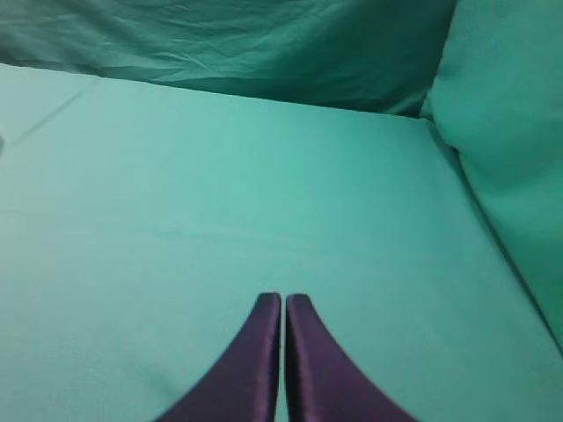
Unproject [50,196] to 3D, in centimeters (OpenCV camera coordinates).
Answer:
(-23.2, 0.1, 43.3)

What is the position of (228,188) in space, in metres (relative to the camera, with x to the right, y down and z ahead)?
(-0.060, -0.007, 0.471)

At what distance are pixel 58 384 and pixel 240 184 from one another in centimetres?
25.7

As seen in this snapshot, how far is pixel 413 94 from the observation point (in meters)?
0.672

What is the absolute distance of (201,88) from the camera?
2.314 ft

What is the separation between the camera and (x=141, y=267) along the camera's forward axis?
0.369 metres

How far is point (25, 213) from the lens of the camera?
411mm

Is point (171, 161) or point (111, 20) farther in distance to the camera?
point (111, 20)

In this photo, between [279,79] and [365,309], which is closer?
[365,309]

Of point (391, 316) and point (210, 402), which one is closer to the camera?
point (210, 402)

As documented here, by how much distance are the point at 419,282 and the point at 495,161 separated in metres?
0.163

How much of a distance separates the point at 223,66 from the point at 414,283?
461 millimetres

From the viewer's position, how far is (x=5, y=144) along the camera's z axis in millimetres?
504

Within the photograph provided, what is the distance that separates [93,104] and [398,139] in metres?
0.425

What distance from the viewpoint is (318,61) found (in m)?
0.654

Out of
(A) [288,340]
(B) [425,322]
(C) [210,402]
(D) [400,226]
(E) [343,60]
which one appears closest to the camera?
(C) [210,402]

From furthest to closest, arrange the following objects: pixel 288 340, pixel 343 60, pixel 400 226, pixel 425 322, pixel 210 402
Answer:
pixel 343 60 > pixel 400 226 > pixel 425 322 > pixel 288 340 > pixel 210 402

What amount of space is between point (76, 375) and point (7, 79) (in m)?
0.541

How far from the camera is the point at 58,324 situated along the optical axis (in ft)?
1.049

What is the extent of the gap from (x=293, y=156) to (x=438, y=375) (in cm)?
30.4

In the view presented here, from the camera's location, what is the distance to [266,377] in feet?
0.249

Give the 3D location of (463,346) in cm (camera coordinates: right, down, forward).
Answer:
(13.7, 11.6, 33.2)

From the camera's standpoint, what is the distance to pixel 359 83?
672mm
